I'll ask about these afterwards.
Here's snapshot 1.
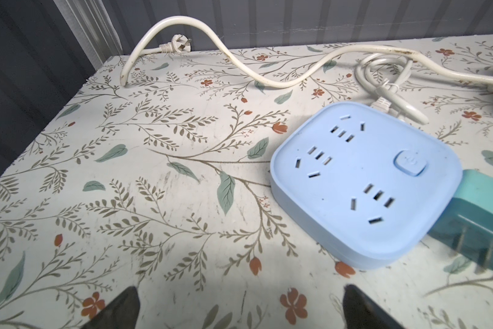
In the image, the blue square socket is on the right.
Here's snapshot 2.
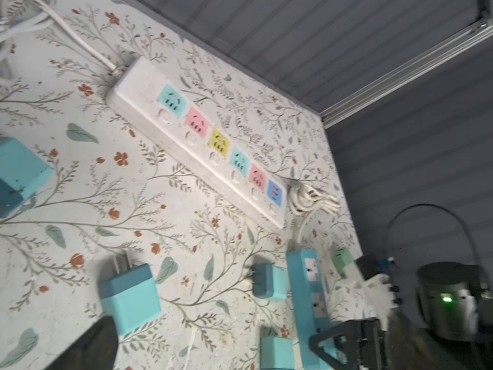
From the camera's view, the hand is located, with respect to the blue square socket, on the right.
